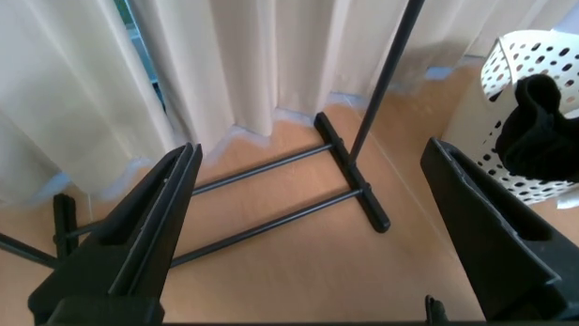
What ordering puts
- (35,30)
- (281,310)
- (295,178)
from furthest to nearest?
(295,178) → (281,310) → (35,30)

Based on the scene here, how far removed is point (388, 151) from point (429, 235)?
0.903 feet

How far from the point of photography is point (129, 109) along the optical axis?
664 mm

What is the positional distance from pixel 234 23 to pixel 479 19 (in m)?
0.813

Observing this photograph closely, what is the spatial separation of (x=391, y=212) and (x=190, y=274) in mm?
551

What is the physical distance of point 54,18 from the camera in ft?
1.637

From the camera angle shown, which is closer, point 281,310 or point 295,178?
point 281,310

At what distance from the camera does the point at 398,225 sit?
32.73 inches

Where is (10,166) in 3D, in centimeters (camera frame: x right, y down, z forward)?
(-63.0, 0.9, 68.6)

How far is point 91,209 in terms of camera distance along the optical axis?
811 millimetres

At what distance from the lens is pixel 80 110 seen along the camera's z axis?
0.643 meters

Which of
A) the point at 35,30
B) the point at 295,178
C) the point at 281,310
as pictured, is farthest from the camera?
the point at 295,178

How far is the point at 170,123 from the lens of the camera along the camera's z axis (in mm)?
753

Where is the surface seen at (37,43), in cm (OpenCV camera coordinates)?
(-42.9, -20.2, 51.6)

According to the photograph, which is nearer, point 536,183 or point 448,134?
point 536,183

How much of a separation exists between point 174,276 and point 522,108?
0.827 meters

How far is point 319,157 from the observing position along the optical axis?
3.067 ft

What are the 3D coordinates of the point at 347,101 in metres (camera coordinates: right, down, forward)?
(0.199, -0.209, 1.052)

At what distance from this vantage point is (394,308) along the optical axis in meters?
0.721

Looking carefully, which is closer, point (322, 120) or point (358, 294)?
point (358, 294)

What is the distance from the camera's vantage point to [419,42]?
3.042ft

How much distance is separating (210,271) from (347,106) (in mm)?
676

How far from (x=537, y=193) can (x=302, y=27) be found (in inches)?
27.63
